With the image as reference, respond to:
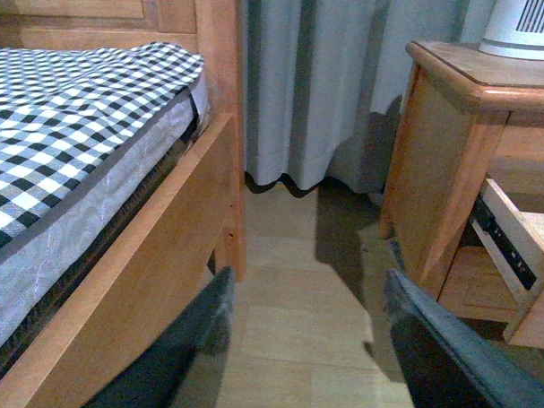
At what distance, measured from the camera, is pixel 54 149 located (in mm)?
246

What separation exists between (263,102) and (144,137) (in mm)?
660

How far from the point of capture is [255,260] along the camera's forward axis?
86.1cm

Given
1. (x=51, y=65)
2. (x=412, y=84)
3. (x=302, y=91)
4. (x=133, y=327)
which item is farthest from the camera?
(x=302, y=91)

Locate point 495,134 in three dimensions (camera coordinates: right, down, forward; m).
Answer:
(0.278, -0.087, 0.440)

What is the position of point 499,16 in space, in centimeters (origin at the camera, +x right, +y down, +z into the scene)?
(37.6, -30.9, 58.4)

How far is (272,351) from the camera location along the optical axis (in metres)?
0.651

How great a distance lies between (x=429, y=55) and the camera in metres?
0.605

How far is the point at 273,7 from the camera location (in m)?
0.827

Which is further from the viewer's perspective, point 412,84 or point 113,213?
point 412,84

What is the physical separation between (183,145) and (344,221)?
2.174 ft

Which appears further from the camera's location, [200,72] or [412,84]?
[412,84]

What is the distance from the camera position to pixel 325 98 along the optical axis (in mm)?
960

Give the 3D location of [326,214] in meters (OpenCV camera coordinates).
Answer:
(0.160, 0.032, 1.049)

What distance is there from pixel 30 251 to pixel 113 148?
0.111 m

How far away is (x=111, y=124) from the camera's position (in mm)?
303

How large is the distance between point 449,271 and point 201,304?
0.559 metres

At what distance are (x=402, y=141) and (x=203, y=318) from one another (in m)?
0.751

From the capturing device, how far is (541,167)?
0.470 meters

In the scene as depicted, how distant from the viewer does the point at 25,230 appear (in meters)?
0.201

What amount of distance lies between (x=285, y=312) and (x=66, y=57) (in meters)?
0.573

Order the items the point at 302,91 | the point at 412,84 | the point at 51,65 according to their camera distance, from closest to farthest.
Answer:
the point at 51,65 → the point at 412,84 → the point at 302,91
